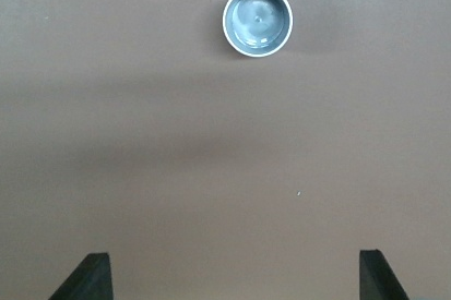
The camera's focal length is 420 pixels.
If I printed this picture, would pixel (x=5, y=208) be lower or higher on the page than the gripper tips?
higher

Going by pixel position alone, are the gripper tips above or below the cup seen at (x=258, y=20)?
below

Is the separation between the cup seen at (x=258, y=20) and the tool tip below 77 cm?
yes

